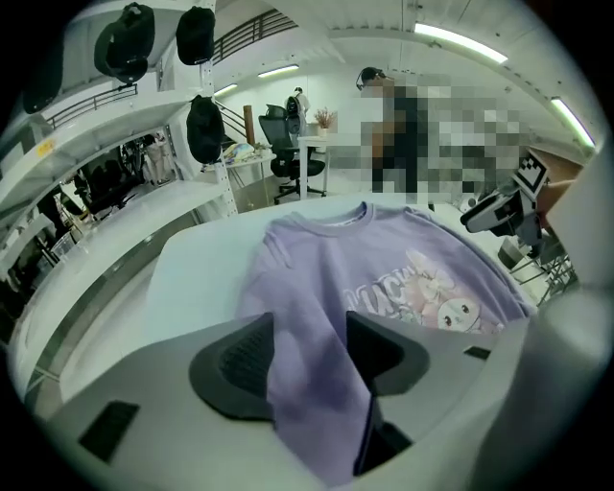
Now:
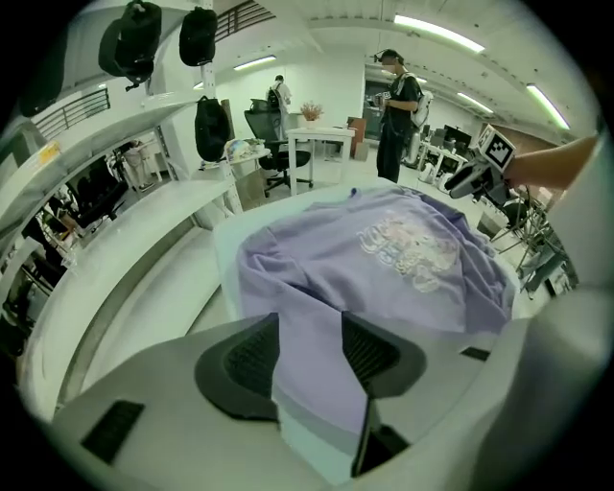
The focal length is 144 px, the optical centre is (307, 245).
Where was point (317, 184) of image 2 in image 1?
[329, 195]
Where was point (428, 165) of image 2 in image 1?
[449, 183]
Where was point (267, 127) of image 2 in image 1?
[282, 133]
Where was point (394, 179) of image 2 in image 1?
[412, 196]
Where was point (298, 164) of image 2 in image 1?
[310, 173]
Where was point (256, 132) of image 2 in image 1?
[270, 138]
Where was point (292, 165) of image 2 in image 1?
[302, 173]
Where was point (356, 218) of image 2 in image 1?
[349, 252]
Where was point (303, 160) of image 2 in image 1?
[316, 169]
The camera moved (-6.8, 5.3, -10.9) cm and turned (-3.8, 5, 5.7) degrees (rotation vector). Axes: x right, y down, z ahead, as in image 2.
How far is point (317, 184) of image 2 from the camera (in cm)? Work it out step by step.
Match in image 1: (329, 195)
Lens distortion: small
With the camera's turn undone = (329, 195) rotated by (3.8, -5, -5.7) degrees = (311, 183)
Disparity in x = 311 - 317 = -6 px, too small to triangulate
Estimated depth ≈ 196.9 cm
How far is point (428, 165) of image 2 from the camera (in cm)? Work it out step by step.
Match in image 1: (449, 183)
Lens distortion: too large to triangulate
Estimated depth ≈ 220.7 cm
